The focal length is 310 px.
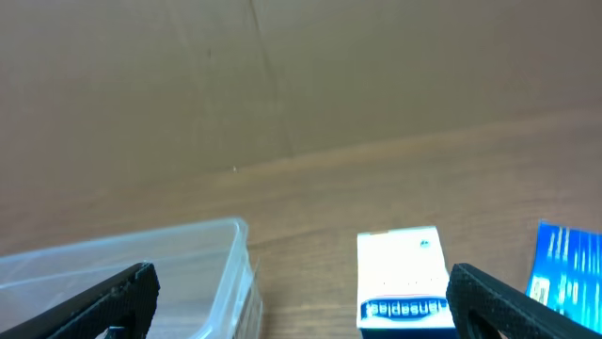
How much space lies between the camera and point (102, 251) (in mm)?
313

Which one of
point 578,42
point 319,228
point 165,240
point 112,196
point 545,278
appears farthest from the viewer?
point 112,196

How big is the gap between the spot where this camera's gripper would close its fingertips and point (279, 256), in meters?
0.296

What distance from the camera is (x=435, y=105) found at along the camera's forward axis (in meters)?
0.570

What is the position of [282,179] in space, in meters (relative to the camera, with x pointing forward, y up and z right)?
(0.561, -0.020, -0.028)

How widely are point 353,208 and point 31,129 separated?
2.317 ft

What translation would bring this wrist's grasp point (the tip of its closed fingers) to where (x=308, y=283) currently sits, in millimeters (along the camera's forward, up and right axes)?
(235, -90, 11)

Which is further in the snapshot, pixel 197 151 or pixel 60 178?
pixel 60 178

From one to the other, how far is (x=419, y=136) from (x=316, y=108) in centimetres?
20.6

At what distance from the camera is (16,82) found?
1.985 feet

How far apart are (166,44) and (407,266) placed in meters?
0.538

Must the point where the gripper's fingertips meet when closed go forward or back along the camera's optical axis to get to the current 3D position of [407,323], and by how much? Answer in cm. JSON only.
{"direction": "forward", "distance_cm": 13.2}

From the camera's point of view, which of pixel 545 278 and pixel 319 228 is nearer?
pixel 545 278

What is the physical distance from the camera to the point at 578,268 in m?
0.240

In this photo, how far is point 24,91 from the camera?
2.013 ft

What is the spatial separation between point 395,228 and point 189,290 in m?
0.251

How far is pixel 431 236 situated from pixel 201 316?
251 millimetres

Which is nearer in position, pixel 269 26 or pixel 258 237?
pixel 258 237

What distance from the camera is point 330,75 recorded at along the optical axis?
55.8cm

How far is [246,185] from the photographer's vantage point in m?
0.571

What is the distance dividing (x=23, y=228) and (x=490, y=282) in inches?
33.40

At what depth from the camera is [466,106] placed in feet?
1.861

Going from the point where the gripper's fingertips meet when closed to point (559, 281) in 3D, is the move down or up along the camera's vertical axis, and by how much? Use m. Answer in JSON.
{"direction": "down", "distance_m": 0.052}

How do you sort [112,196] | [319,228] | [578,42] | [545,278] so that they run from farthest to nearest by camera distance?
[112,196], [578,42], [319,228], [545,278]

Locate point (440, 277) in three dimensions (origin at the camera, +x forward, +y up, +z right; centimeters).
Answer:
(25.2, -9.1, 11.8)

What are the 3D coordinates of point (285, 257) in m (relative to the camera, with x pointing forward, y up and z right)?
(0.376, -0.110, -0.016)

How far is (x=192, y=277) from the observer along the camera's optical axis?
327mm
